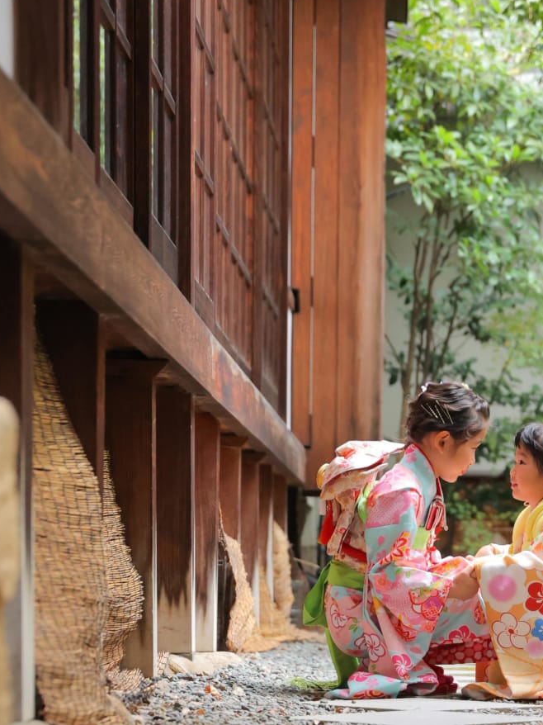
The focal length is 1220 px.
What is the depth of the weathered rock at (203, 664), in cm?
496.5
